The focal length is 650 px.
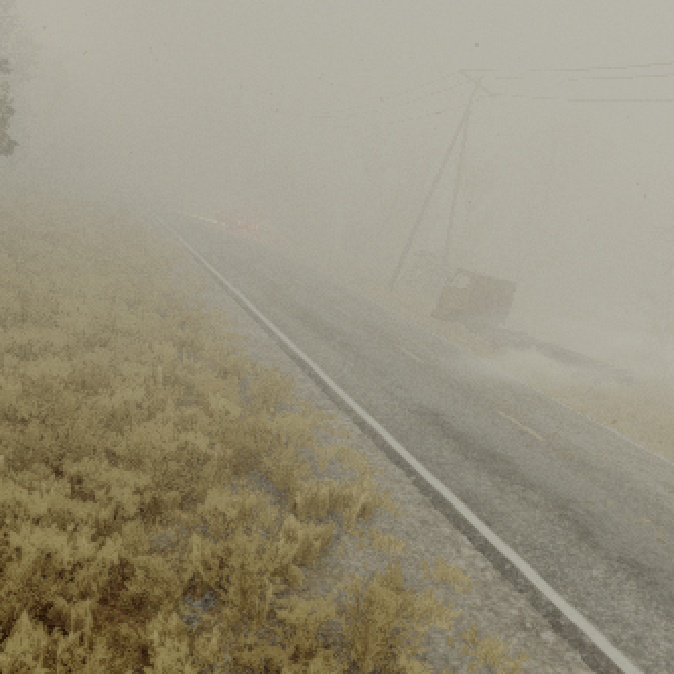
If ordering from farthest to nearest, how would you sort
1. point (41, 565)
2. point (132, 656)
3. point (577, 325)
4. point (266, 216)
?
1. point (266, 216)
2. point (577, 325)
3. point (41, 565)
4. point (132, 656)

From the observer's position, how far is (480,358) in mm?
21660

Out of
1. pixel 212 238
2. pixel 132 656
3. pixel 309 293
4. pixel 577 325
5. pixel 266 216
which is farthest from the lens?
pixel 266 216

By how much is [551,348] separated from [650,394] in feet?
11.8

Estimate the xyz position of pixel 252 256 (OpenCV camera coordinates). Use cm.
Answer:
(-406, -383, 3186)

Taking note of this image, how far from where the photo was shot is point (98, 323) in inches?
494

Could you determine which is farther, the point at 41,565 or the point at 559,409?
the point at 559,409

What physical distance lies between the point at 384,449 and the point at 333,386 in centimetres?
282

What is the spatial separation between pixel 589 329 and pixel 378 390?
34789 mm

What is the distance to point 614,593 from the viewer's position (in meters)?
7.05

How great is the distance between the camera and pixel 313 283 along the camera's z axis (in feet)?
91.4

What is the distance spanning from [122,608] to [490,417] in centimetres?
913

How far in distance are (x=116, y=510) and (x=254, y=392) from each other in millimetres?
4837

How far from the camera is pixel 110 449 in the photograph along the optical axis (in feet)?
25.8

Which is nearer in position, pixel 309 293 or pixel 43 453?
pixel 43 453

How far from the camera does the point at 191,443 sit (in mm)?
8689

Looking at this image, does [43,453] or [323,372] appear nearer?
[43,453]

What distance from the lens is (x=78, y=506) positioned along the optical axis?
20.3ft

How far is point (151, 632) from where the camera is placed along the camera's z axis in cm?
481

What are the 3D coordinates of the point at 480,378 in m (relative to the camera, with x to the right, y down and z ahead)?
(3.75, 1.12, 16.85)
